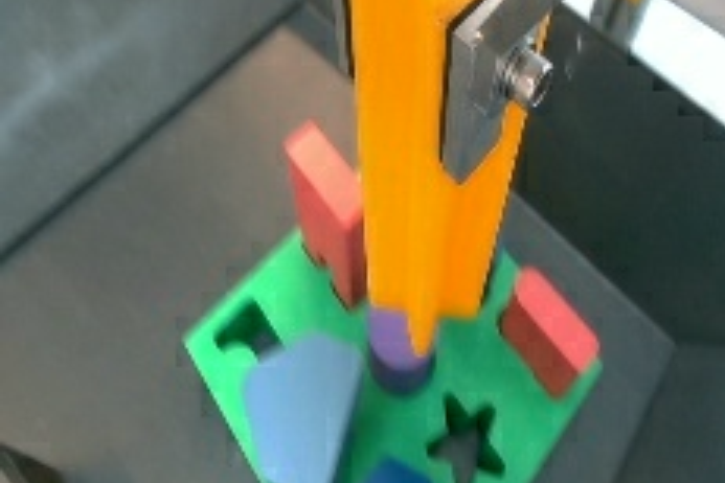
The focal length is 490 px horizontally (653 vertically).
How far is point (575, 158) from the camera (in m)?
0.432
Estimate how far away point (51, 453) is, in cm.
38.5
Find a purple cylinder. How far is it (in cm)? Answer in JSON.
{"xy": [393, 365], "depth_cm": 32.0}
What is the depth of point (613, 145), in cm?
40.1
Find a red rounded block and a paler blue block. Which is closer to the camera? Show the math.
Red rounded block: pixel (547, 334), depth ≈ 33.1 cm
Paler blue block: pixel (302, 396), depth ≈ 26.0 cm
Compare the depths: 26.0 < 33.1
Answer: paler blue block
